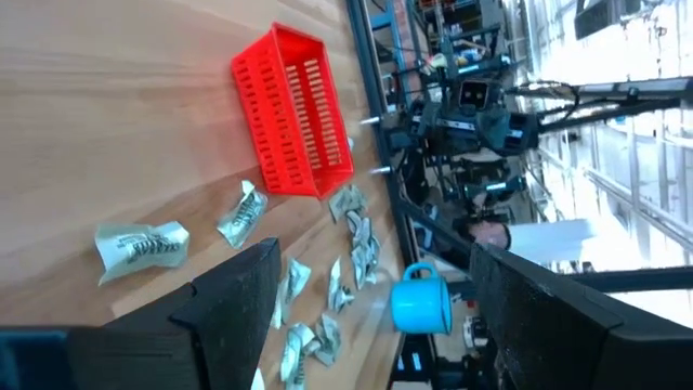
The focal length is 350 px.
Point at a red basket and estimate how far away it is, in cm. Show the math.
Location: (279, 68)
Edge pixels: (269, 30), (318, 196)
Size in pixels = √((318 - 269)² + (196 - 30)²) = 173 px
Physical size ≈ 14.4 cm
Depth = focal length · physical size / size in pixels = 350 · 14.4 / 173 = 29.1 cm
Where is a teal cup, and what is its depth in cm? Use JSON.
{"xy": [419, 298], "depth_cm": 64.4}
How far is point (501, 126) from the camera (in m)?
0.526
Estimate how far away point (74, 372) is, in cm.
3.7
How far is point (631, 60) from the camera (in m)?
2.954
